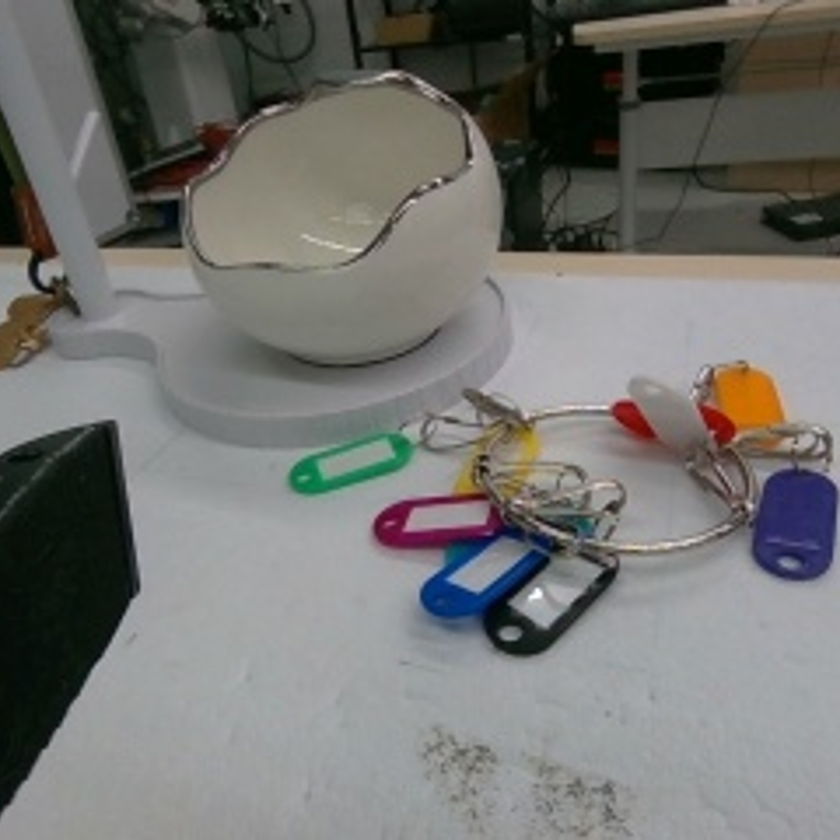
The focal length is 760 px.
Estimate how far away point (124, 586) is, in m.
0.087
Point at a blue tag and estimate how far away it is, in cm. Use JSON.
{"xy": [799, 498], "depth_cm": 23.4}
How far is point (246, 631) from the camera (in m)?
0.225
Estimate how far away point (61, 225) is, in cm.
38.8
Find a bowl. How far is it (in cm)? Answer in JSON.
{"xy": [344, 201], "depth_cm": 36.6}
